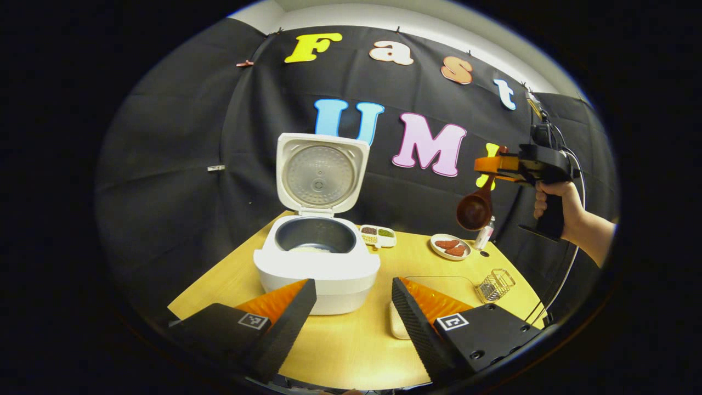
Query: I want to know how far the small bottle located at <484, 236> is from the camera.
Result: approximately 0.654 meters
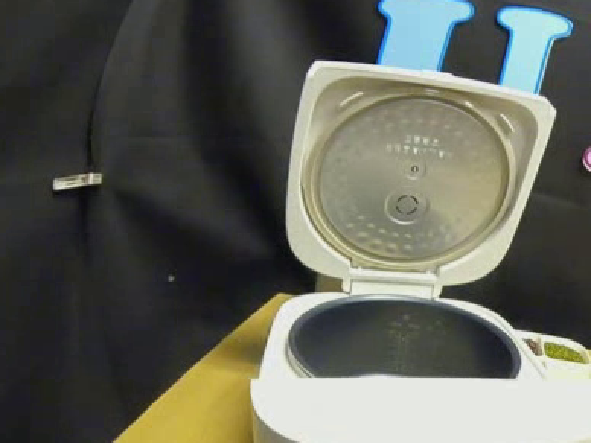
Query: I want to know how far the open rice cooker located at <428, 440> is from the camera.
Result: approximately 0.226 meters
